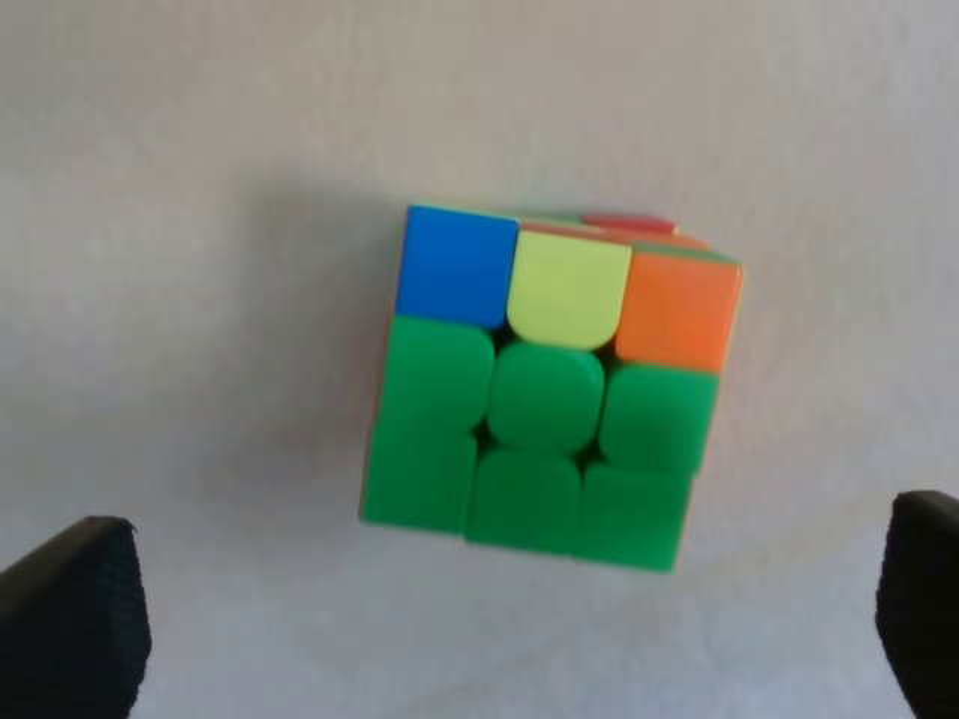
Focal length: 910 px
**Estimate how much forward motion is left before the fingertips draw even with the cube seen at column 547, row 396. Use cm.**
2.5

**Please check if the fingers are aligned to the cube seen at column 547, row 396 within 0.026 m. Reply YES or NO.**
YES.

